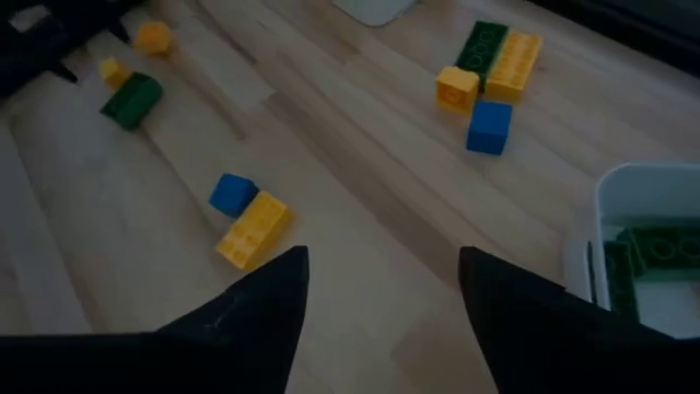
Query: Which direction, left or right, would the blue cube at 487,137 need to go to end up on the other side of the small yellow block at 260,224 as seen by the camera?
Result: left
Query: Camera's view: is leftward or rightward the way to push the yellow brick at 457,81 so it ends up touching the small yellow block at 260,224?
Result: leftward
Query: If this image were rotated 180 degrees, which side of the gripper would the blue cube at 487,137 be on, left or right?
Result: left
